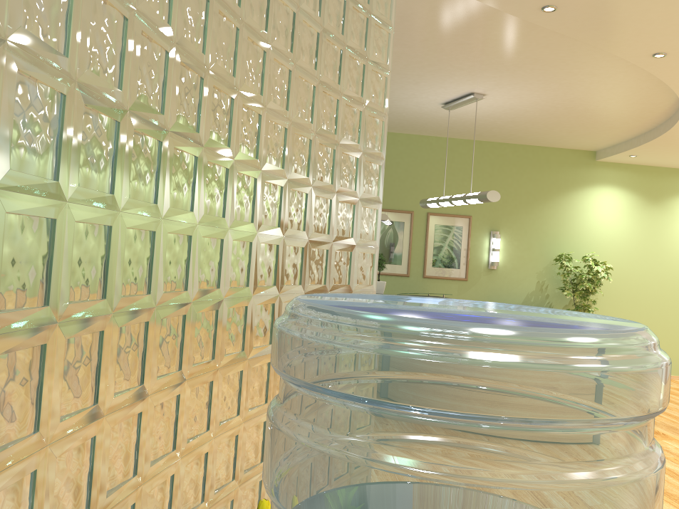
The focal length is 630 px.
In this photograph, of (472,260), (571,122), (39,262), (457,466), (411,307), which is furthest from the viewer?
(472,260)

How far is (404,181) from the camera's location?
9.58 metres

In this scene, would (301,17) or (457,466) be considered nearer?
(457,466)

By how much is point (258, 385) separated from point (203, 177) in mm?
787

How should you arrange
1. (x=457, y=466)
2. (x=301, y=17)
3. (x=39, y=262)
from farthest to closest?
1. (x=301, y=17)
2. (x=39, y=262)
3. (x=457, y=466)

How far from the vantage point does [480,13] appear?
4.86 metres

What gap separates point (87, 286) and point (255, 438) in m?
1.12

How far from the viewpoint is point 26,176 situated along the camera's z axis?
914 mm

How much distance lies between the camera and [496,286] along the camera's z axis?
975 centimetres

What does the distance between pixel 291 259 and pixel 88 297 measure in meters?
1.15

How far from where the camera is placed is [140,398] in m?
1.38

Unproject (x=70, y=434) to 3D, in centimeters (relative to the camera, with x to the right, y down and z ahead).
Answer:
(-47, 31, 111)

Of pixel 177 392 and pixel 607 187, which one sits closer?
pixel 177 392

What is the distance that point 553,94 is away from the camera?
6925 millimetres

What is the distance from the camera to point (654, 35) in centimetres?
468

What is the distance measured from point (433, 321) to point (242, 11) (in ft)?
5.35

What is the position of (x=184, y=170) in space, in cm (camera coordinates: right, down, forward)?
(-38, -20, 154)

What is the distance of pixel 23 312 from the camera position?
0.94 m

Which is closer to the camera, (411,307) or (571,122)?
(411,307)

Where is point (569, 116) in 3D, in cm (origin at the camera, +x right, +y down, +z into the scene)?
(286, -172, 784)

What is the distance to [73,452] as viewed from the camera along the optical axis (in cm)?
113

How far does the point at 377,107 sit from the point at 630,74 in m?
4.33

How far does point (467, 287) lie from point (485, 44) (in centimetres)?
483
